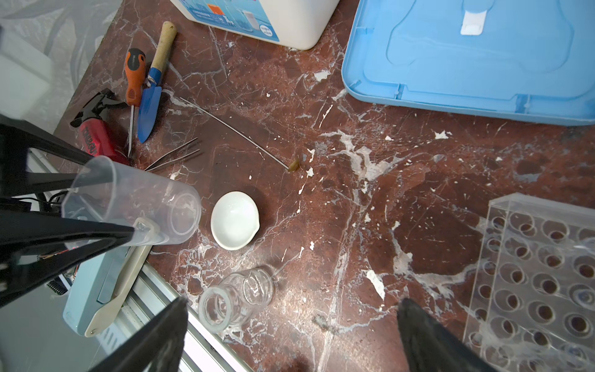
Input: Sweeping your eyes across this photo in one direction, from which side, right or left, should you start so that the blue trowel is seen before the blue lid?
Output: left
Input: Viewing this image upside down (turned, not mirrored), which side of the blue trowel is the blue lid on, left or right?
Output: left
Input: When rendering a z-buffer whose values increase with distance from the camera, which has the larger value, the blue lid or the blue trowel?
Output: the blue trowel
